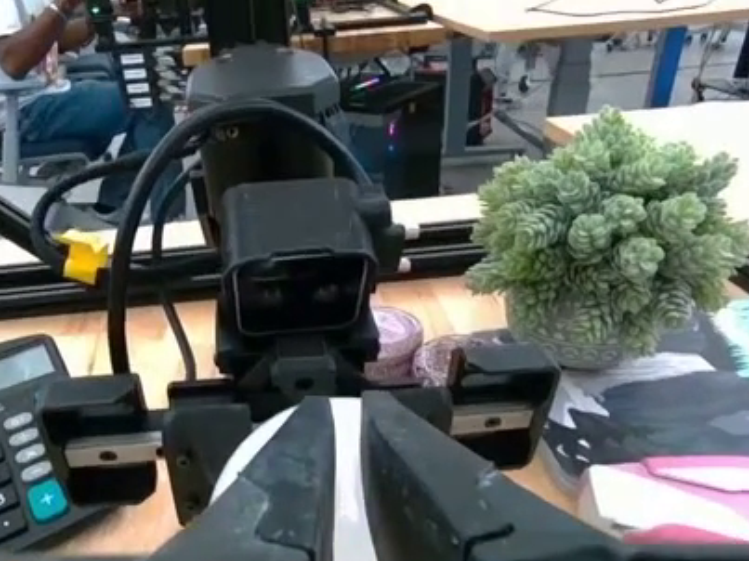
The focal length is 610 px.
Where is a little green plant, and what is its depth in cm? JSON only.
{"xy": [614, 242], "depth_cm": 30.7}
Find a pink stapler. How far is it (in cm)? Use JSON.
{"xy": [671, 498], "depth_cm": 25.9}
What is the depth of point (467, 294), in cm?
49.4
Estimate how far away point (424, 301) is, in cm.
48.8
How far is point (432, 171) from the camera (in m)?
2.93
